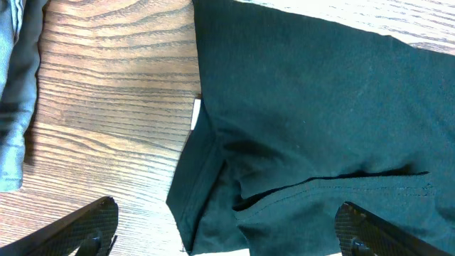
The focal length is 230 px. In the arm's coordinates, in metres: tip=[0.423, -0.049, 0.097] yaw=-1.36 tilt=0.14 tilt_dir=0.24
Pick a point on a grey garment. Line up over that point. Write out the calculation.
Grey garment: pixel (23, 54)
Where the gripper would land: (228, 134)
Error right in the picture ≈ -0.148 m
Error up in the picture ≈ 0.059 m
Picture right, in the arm's axes = (cos(yaw), sin(yaw)) = (cos(-1.36), sin(-1.36)) = (0.209, -0.978)
Picture up, in the arm's axes = (-sin(yaw), cos(yaw)) = (0.978, 0.209)
Move = error right × picture right + error up × picture up = -0.148 × (0.209, -0.978) + 0.059 × (0.978, 0.209) = (0.027, 0.157) m
Goal = tip + move = (0.423, -0.049) + (0.027, 0.157) = (0.450, 0.108) m
Length of the move = √(0.027² + 0.157²) = 0.159 m
Lined up before moving (within 0.02 m)? 0.159 ≥ 0.02, so no
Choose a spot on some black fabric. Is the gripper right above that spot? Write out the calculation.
Black fabric: pixel (329, 99)
Where the gripper would land: (228, 134)
Error right in the picture ≈ 0.075 m
Error up in the picture ≈ 0.030 m
Picture right, in the arm's axes = (cos(yaw), sin(yaw)) = (cos(-1.36), sin(-1.36)) = (0.209, -0.978)
Picture up, in the arm's axes = (-sin(yaw), cos(yaw)) = (0.978, 0.209)
Move = error right × picture right + error up × picture up = 0.075 × (0.209, -0.978) + 0.030 × (0.978, 0.209) = (0.045, -0.067) m
Goal = tip + move = (0.423, -0.049) + (0.045, -0.067) = (0.468, -0.116) m
Length of the move = √(0.045² + (-0.067)²) = 0.081 m
Lined up (within 0.02 m)? 0.081 ≥ 0.02, so no
